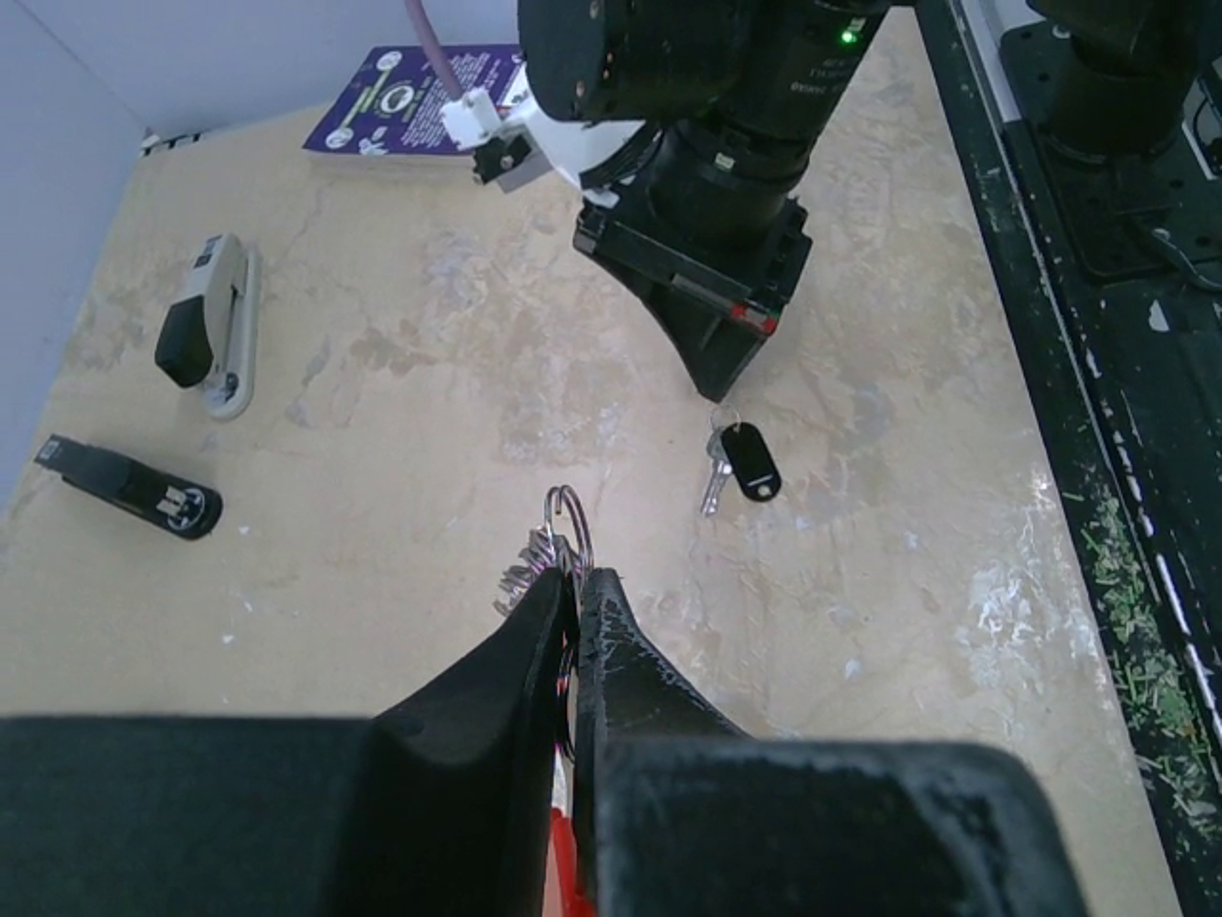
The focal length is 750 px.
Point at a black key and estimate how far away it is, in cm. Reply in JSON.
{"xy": [757, 476], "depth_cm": 39.6}
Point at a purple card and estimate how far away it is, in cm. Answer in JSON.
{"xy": [388, 109], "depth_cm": 59.8}
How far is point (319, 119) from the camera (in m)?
0.658
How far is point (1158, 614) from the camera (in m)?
0.333
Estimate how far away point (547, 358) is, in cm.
47.4
